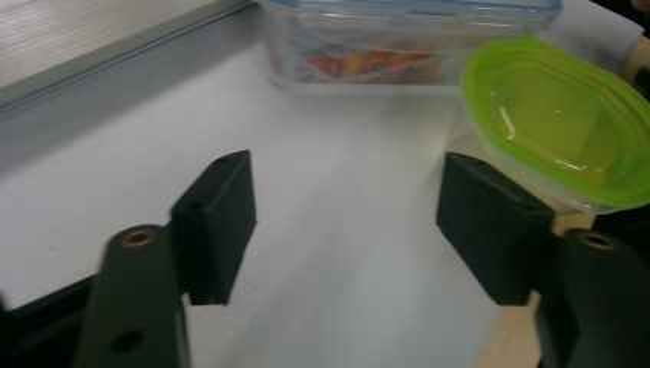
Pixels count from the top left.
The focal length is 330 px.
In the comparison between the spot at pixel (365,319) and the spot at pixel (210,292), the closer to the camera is the spot at pixel (210,292).
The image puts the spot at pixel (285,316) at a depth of 148 mm.
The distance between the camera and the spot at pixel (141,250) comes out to 69 mm.
